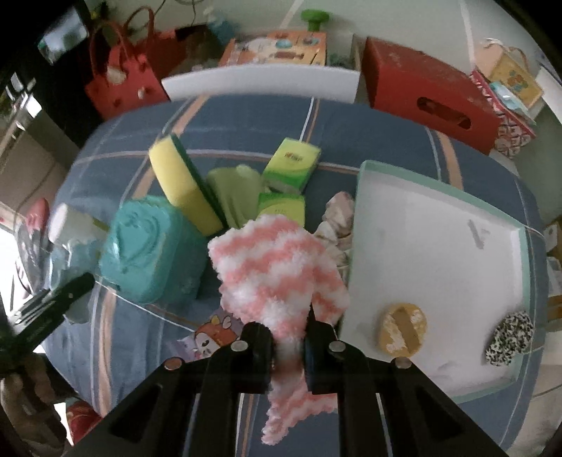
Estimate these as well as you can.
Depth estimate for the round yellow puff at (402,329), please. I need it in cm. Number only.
15.8
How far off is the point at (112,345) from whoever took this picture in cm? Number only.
19.2
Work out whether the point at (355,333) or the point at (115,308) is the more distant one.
point at (115,308)
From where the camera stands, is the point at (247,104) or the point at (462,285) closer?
point at (462,285)
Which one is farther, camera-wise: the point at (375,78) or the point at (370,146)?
point at (375,78)
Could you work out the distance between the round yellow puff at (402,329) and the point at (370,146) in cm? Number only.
22.4
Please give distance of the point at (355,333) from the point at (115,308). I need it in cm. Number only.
28.2
